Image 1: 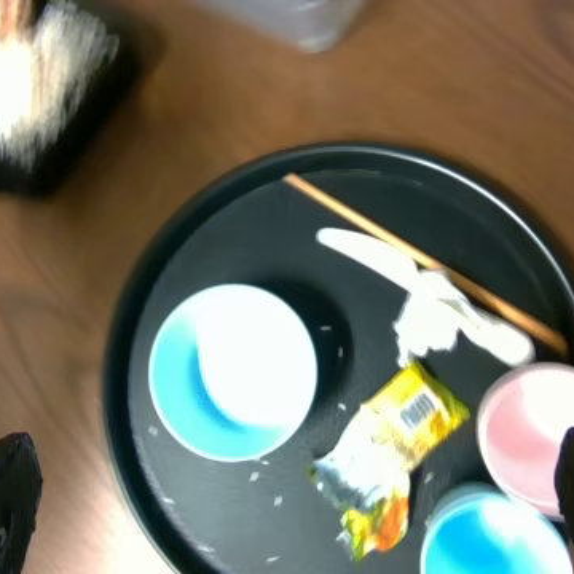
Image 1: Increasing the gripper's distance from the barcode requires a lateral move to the left.
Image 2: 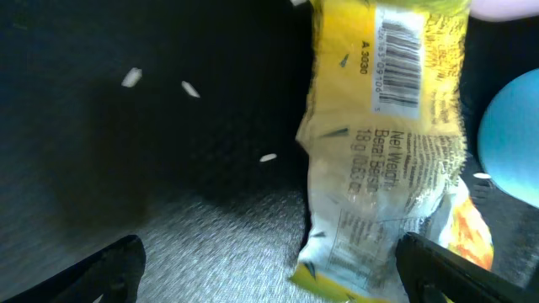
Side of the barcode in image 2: right.
